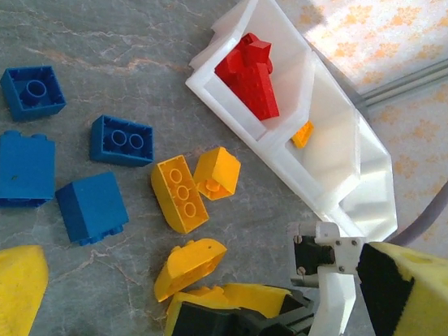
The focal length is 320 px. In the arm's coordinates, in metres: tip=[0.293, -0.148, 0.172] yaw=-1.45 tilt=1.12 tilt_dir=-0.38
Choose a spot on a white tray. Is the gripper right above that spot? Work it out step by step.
White tray: pixel (224, 104)
Spot straight below the gripper: (24, 281)
Error right in the image ≈ 0.149 m
Error up in the image ≈ 0.176 m
Image right, in the arm's axes = (cos(yaw), sin(yaw)) = (cos(-1.45), sin(-1.45)) = (0.121, -0.993)
Image up, in the arm's axes = (-sin(yaw), cos(yaw)) = (0.993, 0.121)
Move = error right · image right + error up · image up = 0.149 · (0.121, -0.993) + 0.176 · (0.993, 0.121) = (0.193, -0.127) m
Target = tip + move = (0.293, -0.148) + (0.193, -0.127) = (0.486, -0.275) m
Length of the move = √(0.193² + (-0.127)²) = 0.231 m
Lined up (within 0.02 m)? 0.231 ≥ 0.02, so no
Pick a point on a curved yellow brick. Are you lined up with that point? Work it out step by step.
Curved yellow brick: pixel (188, 267)
Spot straight below the gripper: (24, 281)
Error right in the image ≈ 0.103 m
Error up in the image ≈ 0.013 m
Image right, in the arm's axes = (cos(yaw), sin(yaw)) = (cos(-1.45), sin(-1.45)) = (0.121, -0.993)
Image up, in the arm's axes = (-sin(yaw), cos(yaw)) = (0.993, 0.121)
Move = error right · image right + error up · image up = 0.103 · (0.121, -0.993) + 0.013 · (0.993, 0.121) = (0.025, -0.101) m
Target = tip + move = (0.293, -0.148) + (0.025, -0.101) = (0.318, -0.249) m
Length of the move = √(0.025² + (-0.101)²) = 0.104 m
Lined up (within 0.02 m)? 0.104 ≥ 0.02, so no
